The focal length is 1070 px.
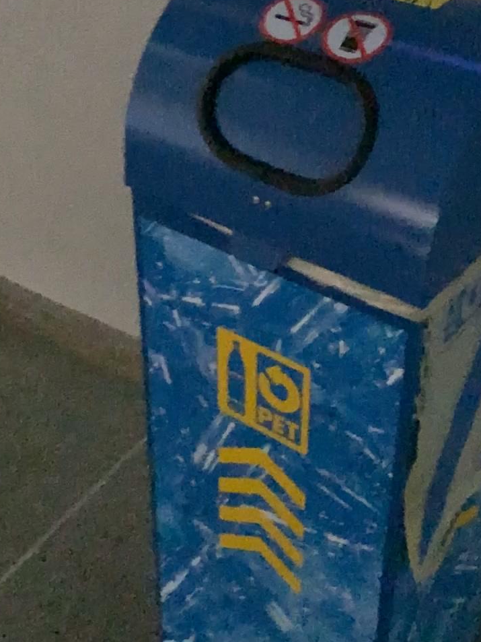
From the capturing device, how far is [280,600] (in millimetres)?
1406

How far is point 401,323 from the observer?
104 cm

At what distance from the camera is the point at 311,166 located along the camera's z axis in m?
1.02

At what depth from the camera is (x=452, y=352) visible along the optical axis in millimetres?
1128

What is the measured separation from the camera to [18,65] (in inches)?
78.8

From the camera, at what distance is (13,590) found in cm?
184

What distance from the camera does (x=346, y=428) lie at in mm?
1160

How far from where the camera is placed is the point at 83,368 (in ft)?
7.46

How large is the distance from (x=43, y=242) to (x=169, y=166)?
1187 millimetres

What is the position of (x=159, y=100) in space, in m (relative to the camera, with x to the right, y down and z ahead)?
(-0.08, -0.23, 1.10)

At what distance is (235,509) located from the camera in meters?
1.38

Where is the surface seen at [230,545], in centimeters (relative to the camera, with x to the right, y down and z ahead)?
(-1, 29, 142)

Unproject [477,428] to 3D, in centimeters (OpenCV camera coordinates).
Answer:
(29, 13, 134)
